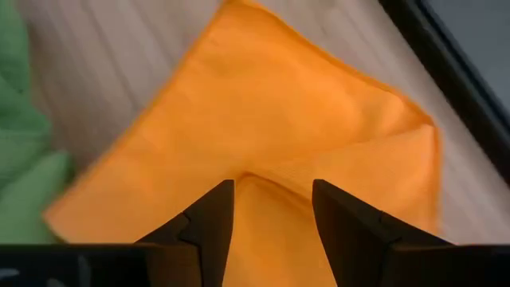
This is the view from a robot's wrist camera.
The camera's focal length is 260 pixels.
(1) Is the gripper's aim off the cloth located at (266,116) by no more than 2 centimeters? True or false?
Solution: true
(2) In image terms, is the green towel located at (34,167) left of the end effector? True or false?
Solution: true
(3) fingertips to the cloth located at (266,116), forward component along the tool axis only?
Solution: approximately 9 centimeters
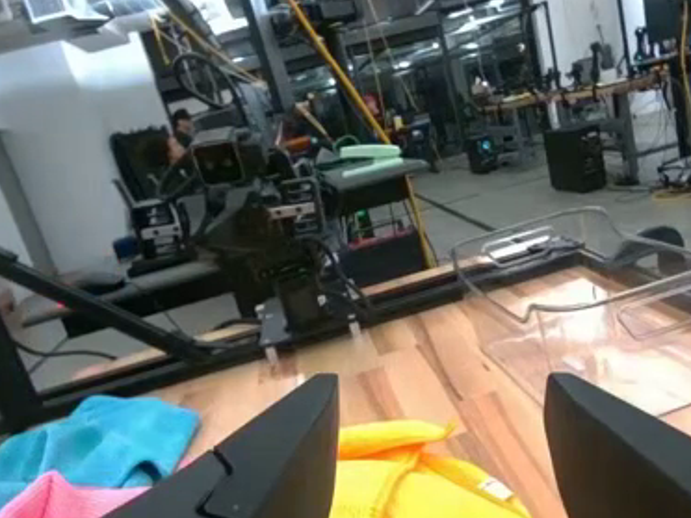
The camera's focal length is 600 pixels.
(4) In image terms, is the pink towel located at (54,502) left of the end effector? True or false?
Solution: true
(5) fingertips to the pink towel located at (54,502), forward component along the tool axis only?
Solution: approximately 13 centimeters
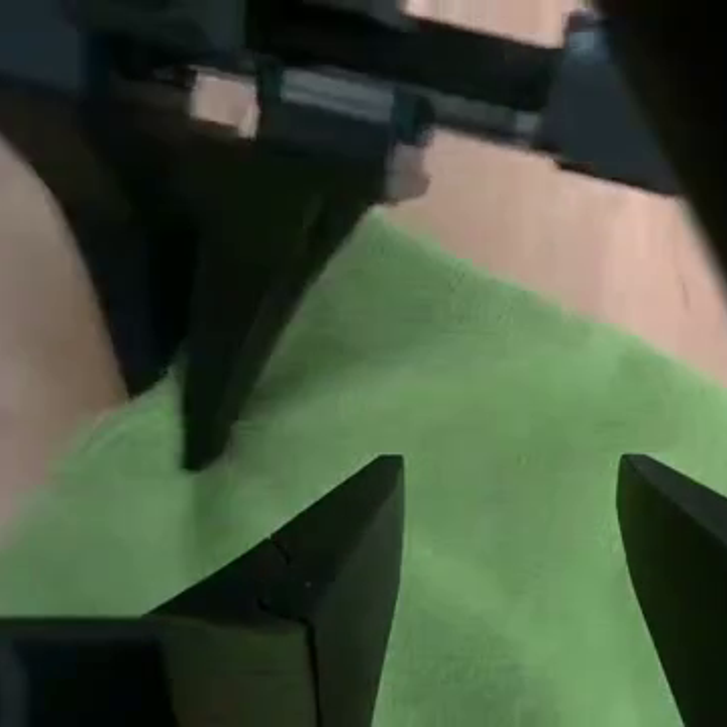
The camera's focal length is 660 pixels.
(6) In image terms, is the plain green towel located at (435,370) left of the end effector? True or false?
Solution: true
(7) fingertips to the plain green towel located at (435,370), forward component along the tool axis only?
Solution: approximately 7 centimeters
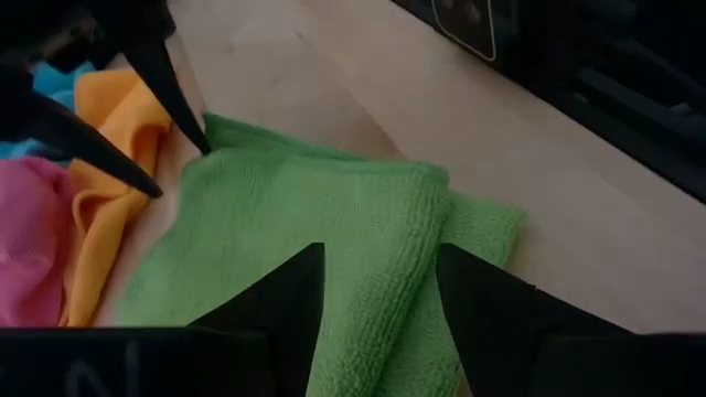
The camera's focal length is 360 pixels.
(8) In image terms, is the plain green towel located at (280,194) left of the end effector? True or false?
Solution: true
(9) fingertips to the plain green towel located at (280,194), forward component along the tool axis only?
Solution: approximately 8 centimeters
